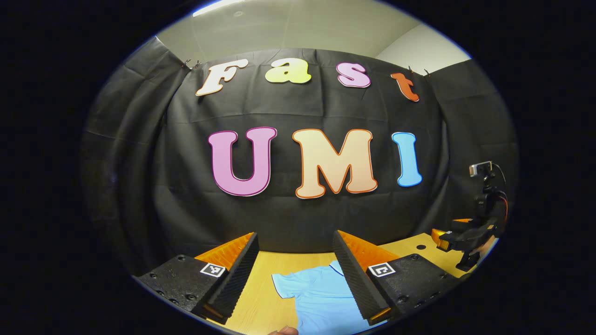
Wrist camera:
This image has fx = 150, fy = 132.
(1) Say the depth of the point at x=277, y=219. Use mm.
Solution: roughly 557 millimetres
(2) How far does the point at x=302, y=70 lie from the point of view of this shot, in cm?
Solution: roughly 64.6 centimetres
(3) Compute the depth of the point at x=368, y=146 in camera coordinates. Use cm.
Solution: roughly 57.3 centimetres
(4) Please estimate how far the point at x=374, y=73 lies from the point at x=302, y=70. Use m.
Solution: roughly 0.440 metres
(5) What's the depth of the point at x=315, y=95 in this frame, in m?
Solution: roughly 0.622 metres
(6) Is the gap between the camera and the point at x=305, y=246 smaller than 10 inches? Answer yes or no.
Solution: no
